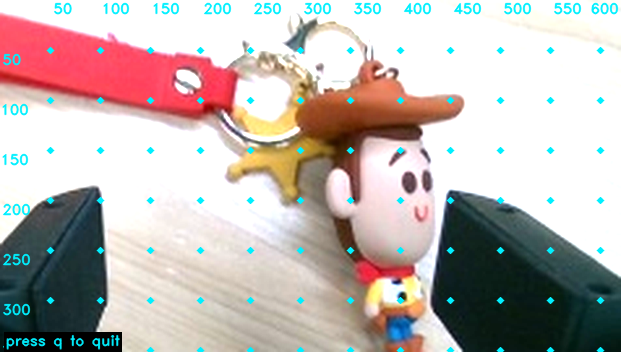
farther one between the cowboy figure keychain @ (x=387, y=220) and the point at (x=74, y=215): The cowboy figure keychain @ (x=387, y=220).
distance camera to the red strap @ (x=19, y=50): 14.3 centimetres.
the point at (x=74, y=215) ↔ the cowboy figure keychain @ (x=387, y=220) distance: 7.4 centimetres.
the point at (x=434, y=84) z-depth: 17.3 centimetres.
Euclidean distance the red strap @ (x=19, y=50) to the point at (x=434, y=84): 11.6 centimetres.
